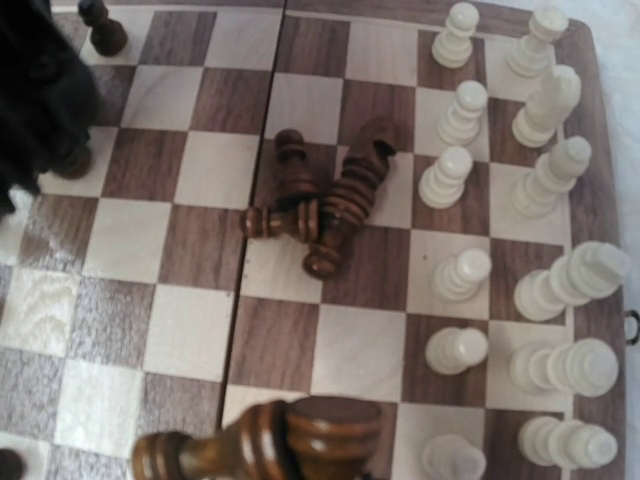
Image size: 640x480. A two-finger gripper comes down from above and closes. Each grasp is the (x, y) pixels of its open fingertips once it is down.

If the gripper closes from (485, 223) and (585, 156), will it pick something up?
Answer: Yes

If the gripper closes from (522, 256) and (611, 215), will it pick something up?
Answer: No

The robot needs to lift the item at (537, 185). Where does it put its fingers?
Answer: [[478, 177], [601, 207]]

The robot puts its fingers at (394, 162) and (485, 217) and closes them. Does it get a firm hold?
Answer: Yes

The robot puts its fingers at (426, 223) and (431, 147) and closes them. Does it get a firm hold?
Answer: Yes

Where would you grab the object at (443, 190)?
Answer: [[400, 200], [481, 175]]

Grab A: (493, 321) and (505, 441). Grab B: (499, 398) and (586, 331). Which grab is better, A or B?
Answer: B

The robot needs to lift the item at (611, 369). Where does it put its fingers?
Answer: [[542, 316], [556, 434]]

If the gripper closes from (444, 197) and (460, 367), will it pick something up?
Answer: No

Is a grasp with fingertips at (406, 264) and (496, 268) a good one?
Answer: Yes

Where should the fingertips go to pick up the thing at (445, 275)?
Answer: [[406, 290], [495, 266]]

